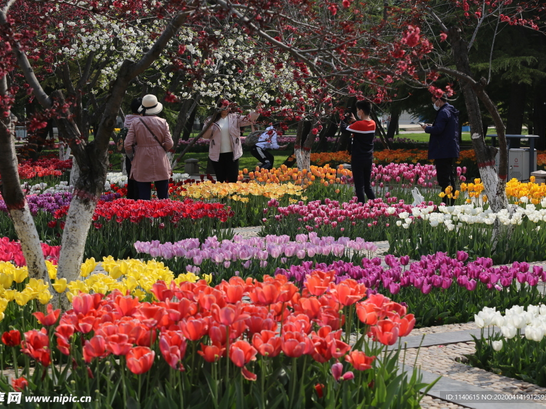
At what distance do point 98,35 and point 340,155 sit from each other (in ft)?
57.8

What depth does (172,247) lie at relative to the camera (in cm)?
1213

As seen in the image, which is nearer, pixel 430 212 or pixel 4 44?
pixel 4 44

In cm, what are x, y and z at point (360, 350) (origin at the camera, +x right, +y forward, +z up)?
(39, 594, -64)

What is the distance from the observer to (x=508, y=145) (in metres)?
33.3

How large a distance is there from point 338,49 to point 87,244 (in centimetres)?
682

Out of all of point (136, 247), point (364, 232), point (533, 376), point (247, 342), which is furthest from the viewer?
point (364, 232)

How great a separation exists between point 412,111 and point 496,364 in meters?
44.6

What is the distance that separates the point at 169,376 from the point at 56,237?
10.7 m

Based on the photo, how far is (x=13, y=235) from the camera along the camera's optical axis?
16.6m

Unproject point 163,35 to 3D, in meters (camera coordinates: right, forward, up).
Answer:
(-0.66, 8.11, 1.02)

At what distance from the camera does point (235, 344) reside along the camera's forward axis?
197 inches

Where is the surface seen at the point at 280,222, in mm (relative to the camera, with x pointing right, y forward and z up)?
(101, 17516, -234)

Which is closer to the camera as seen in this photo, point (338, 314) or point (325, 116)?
point (338, 314)

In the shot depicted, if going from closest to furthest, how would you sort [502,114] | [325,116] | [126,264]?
1. [126,264]
2. [325,116]
3. [502,114]

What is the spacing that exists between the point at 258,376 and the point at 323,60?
3311 mm

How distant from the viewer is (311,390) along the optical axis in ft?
18.5

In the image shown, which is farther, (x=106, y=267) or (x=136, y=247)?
(x=136, y=247)

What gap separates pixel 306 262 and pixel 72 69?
31.5 metres

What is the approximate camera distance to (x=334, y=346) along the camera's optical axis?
5.06 m

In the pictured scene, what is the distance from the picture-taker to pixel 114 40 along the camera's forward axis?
29.3 meters

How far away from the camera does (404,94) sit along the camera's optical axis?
139 feet

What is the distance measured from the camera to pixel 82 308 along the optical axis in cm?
571
